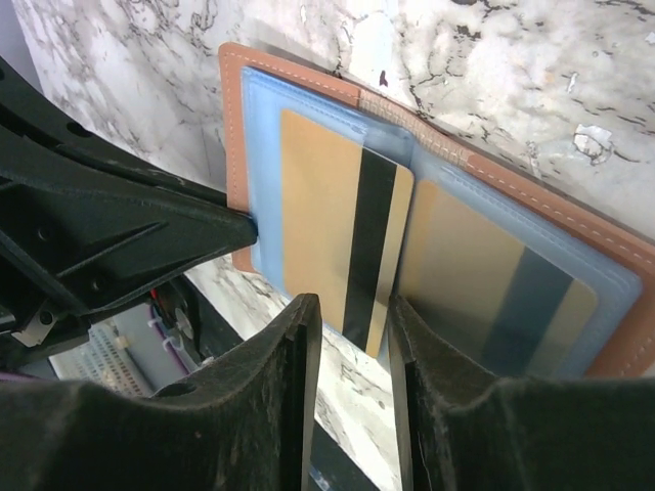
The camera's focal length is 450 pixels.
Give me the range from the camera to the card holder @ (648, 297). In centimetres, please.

Approx. 8.8 cm

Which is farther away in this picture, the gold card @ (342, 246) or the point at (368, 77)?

The gold card @ (342, 246)

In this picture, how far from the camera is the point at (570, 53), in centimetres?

Approx. 8.6 cm

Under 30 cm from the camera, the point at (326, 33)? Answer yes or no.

Yes

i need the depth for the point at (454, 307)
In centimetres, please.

Approx. 12.9 cm

